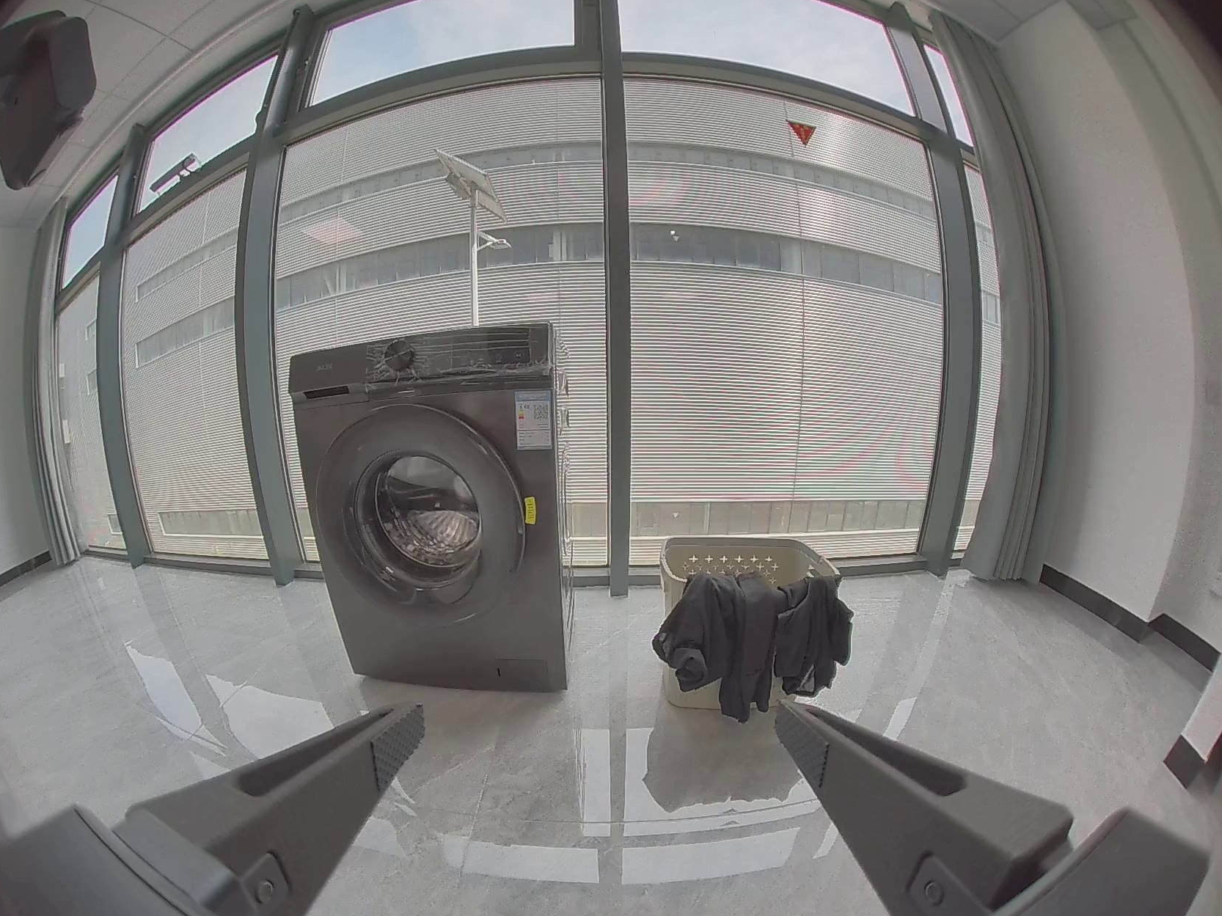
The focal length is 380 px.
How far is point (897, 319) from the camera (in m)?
1.192
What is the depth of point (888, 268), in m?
1.130
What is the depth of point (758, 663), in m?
0.670
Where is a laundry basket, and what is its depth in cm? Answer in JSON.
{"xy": [782, 558], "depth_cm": 92.5}
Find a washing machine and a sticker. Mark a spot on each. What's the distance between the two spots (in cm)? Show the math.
Washing machine: pixel (430, 441), depth ≈ 69.4 cm
Sticker: pixel (532, 405), depth ≈ 68.7 cm
Difference in the image plane ≈ 21.0 cm
Depth difference = 69.4 − 68.7 = 0.7 cm
Total distance = √(difference in the image plane² + depth difference²) = √(21.0² + 0.7²) = 21.0 cm
